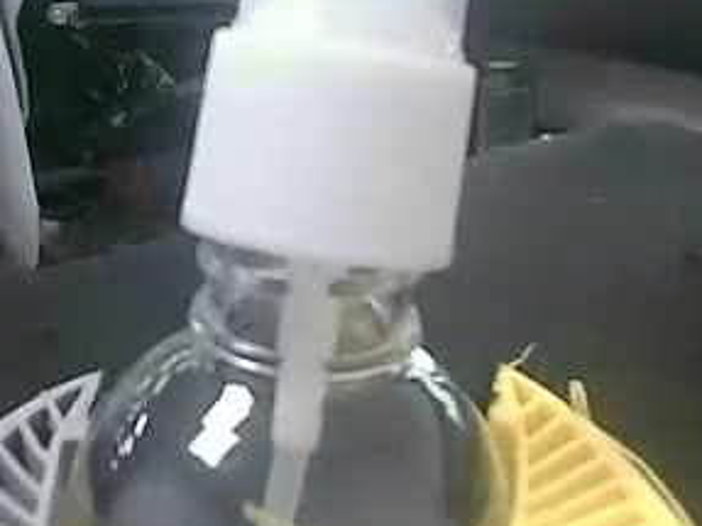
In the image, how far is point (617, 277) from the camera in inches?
13.24

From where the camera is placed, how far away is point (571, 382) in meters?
0.284

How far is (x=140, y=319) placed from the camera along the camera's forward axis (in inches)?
12.24

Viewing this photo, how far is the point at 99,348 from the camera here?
0.972 feet

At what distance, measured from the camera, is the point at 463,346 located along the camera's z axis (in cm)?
30.0

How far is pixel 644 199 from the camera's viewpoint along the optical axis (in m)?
0.393

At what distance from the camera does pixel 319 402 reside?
9.7 cm

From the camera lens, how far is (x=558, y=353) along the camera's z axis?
0.297 meters
